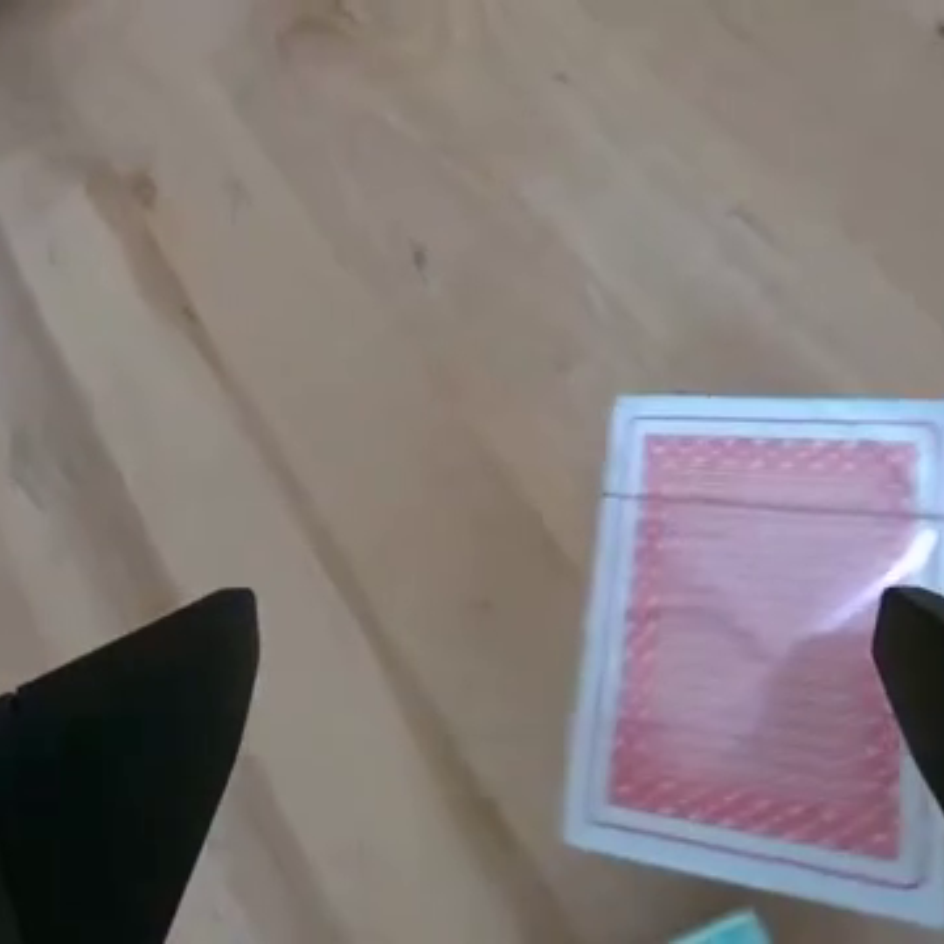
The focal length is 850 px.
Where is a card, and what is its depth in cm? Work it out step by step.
Position in the image: (780, 499)
Edges: (759, 888), (771, 398)
Size in the image = sqrt((771 - 759)**2 + (888 - 398)**2) = 490 px
Physical size ~ 9.1 cm
Depth = focal length * physical size / size in the image = 850 * 9.1 / 490 = 15.8 cm
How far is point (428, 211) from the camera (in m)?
0.234
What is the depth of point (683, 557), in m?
0.167
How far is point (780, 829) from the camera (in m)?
0.150
